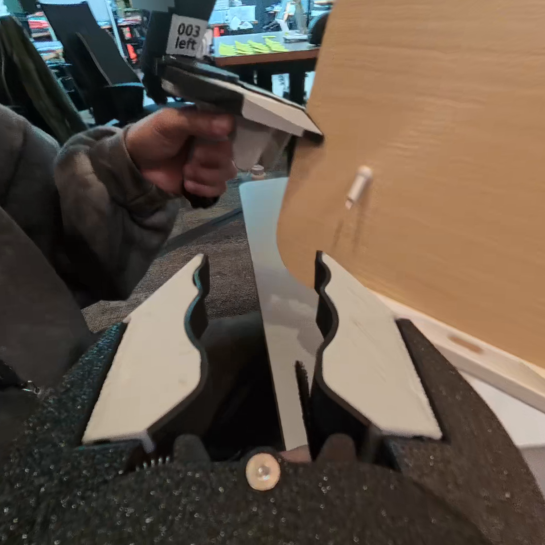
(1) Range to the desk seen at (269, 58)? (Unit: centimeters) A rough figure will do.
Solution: 136 cm or so.
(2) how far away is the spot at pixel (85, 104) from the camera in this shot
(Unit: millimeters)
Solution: Roughly 1760 mm from the viewpoint.
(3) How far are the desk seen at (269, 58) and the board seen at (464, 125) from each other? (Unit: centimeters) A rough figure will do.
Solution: Around 148 cm.
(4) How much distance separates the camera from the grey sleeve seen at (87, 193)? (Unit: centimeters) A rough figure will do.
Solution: It's 30 cm away.
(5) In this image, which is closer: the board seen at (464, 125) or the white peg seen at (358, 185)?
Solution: Going with the board.
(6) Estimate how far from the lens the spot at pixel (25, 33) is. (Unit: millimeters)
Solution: Looks like 1691 mm.
